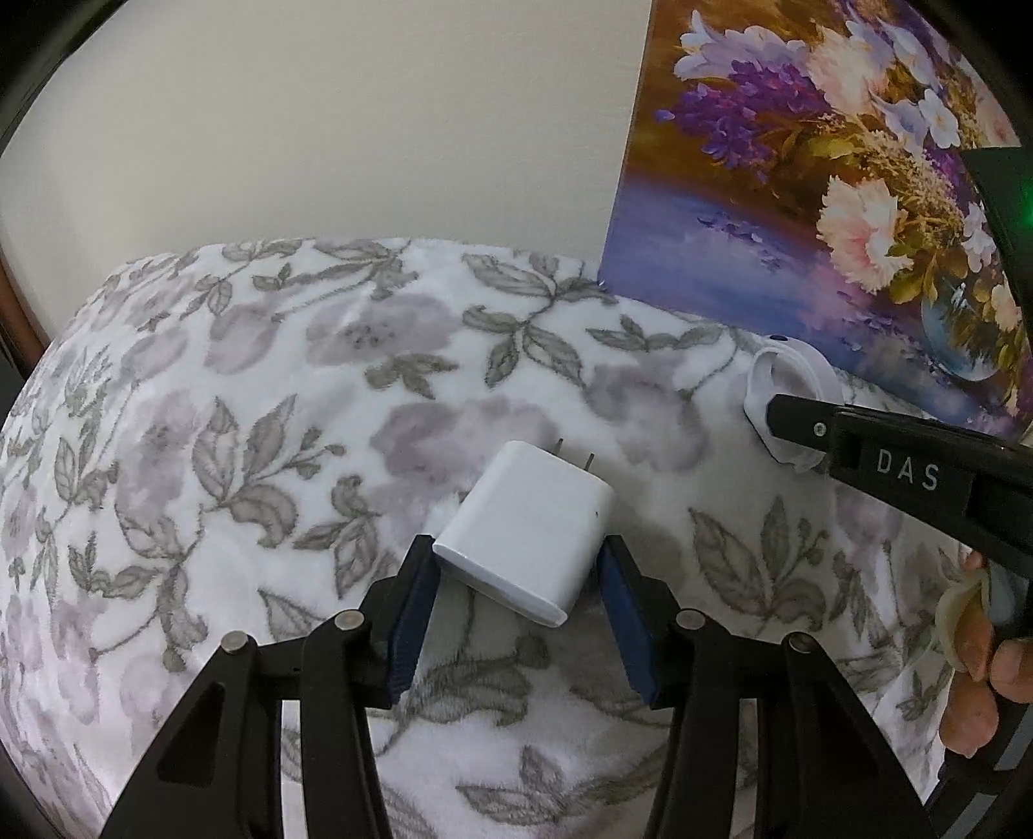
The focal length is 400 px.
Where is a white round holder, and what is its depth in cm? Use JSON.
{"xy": [808, 380], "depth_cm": 13.4}
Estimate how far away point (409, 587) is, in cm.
8.5
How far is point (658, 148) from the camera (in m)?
0.145
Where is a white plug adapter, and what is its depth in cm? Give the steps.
Location: (521, 540)
Edges: (468, 493), (594, 560)
Span in the image = sqrt((594 - 468)^2 + (560 - 493)^2) = 143 px
Physical span: about 3.9 cm
Distance = focal length * physical span / span in the image = 400 * 3.9 / 143 = 10.9 cm
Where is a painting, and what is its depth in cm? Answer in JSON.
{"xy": [798, 190], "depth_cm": 13.7}
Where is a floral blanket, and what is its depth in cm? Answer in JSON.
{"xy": [234, 441], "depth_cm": 13.9}
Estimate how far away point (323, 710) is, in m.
0.048
